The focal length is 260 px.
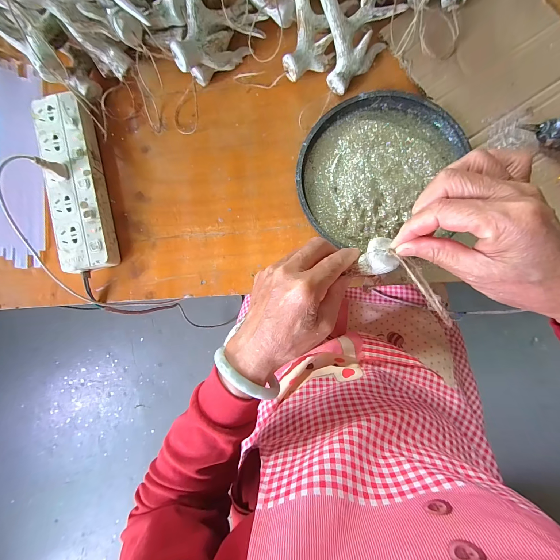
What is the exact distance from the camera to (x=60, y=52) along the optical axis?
1.282ft

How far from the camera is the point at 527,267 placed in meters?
0.16

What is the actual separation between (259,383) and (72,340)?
1.13 metres

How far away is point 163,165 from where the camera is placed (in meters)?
0.40

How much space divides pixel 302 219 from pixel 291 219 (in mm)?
16

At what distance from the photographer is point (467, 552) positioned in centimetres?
14.0

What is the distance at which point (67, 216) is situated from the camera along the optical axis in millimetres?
366

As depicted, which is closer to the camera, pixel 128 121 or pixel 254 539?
pixel 254 539

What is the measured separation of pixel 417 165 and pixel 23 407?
151.7cm

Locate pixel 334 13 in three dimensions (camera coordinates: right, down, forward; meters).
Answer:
(0.071, -0.348, 0.345)

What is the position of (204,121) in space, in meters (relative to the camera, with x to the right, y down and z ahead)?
(-0.113, -0.237, 0.394)

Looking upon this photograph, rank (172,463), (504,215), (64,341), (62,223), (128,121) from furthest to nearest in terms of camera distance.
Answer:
(64,341) > (128,121) > (62,223) > (172,463) > (504,215)

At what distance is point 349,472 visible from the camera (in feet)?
0.69

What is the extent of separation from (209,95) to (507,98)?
16.71 inches

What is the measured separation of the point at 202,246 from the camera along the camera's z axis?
385 mm

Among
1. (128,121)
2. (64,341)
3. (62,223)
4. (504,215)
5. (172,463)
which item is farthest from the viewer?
(64,341)

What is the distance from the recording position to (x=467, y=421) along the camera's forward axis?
14.45 inches

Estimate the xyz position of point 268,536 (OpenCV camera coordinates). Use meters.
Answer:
(-0.008, 0.171, 0.176)

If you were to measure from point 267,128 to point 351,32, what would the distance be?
0.16 meters

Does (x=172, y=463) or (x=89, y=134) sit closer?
(x=172, y=463)

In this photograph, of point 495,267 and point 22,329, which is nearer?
point 495,267

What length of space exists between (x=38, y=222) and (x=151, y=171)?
186 millimetres

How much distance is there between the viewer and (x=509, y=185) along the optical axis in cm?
17.0
